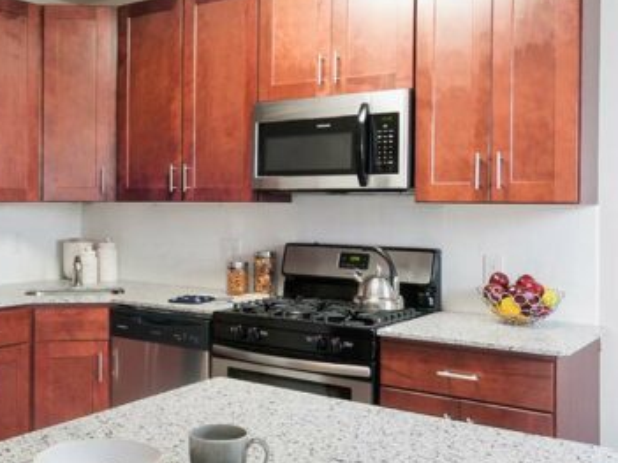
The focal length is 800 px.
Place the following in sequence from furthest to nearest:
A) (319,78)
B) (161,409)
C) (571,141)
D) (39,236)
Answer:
(39,236), (319,78), (571,141), (161,409)

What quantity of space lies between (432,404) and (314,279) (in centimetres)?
104

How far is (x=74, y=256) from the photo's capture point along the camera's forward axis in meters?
4.36

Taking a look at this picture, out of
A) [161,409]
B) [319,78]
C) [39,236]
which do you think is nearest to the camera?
[161,409]

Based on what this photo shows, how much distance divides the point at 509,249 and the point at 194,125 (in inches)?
60.6

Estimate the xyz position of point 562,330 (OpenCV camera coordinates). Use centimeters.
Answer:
(93, 36, 309)

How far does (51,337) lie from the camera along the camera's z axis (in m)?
3.66

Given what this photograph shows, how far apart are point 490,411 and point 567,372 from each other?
0.95ft

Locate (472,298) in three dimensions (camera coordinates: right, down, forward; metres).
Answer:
(0.68, 0.28, 3.45)

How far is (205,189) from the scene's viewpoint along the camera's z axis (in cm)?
378

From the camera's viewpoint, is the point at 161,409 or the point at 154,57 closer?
the point at 161,409

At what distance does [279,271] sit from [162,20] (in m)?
1.36

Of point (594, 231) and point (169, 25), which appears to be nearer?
point (594, 231)

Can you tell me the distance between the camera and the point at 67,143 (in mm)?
3998

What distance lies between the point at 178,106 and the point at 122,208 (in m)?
0.90

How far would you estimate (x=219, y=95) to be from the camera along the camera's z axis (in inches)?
147

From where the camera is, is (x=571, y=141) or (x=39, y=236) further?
(x=39, y=236)

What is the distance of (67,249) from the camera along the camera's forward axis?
4.42 m

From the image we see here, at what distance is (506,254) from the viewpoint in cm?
337

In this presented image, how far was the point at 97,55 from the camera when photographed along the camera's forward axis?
13.3 ft

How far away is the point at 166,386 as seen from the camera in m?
3.57

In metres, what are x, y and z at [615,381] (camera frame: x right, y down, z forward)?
(1.14, 0.56, 3.16)

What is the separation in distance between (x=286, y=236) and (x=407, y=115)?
984 millimetres
